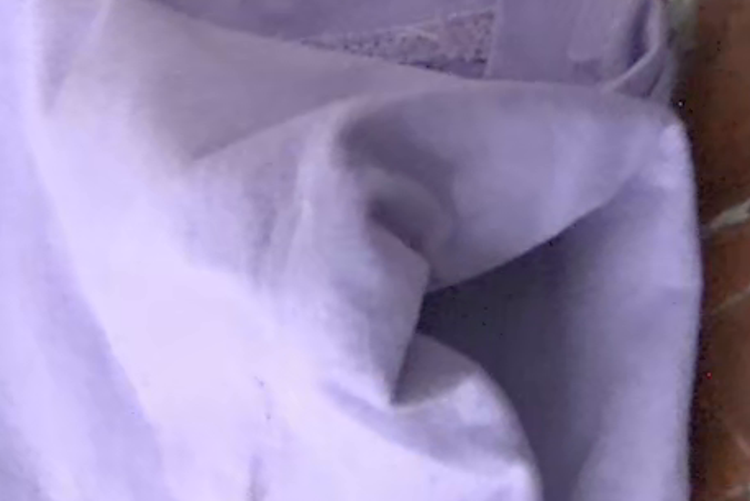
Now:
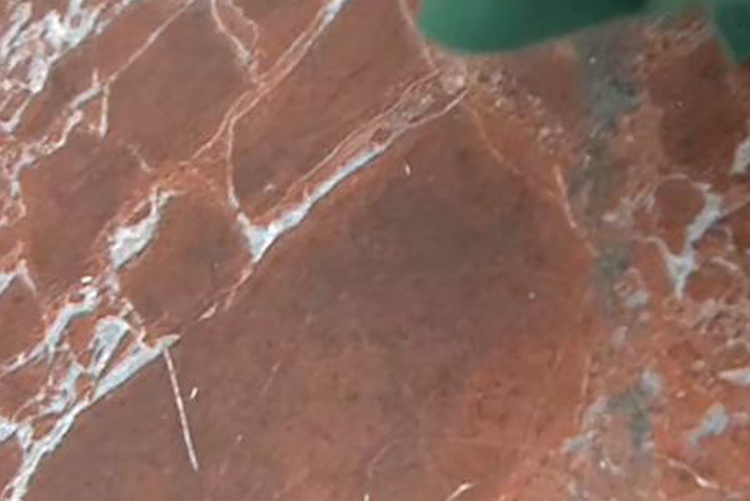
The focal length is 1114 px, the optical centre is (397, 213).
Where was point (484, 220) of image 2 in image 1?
out of view
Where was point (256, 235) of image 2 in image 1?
out of view
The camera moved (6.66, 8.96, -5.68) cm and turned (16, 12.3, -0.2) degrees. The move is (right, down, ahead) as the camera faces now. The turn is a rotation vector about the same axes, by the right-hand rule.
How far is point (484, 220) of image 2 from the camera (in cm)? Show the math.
Same point in image 1: out of view, so can't triangulate
Depth ≈ 19.1 cm
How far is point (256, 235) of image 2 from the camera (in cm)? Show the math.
Same point in image 1: out of view, so can't triangulate
Depth ≈ 20.8 cm
